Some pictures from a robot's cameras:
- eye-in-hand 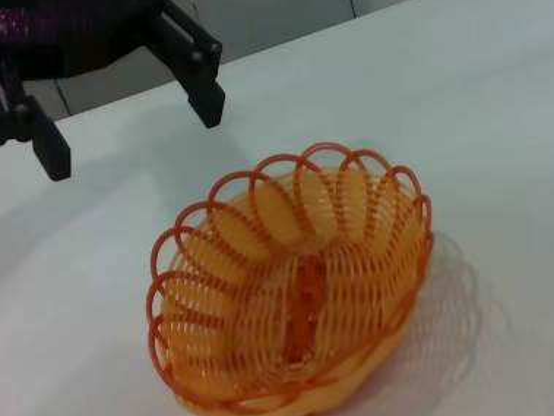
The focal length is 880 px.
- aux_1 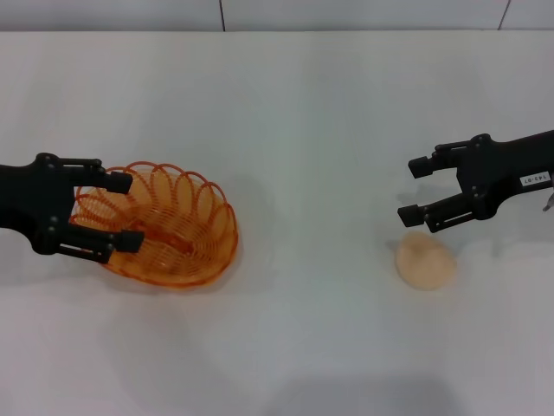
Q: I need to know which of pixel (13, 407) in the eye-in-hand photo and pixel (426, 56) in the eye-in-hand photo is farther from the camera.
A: Pixel (426, 56) in the eye-in-hand photo
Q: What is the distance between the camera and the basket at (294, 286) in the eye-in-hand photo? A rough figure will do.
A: 46 centimeters
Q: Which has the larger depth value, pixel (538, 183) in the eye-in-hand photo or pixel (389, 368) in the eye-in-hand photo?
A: Pixel (538, 183) in the eye-in-hand photo
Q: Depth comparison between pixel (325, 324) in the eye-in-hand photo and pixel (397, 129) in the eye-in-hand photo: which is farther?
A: Pixel (397, 129) in the eye-in-hand photo
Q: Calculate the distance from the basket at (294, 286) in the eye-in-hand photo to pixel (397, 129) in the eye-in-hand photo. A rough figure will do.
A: 18 centimeters
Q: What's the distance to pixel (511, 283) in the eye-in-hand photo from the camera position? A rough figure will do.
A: 45 centimeters
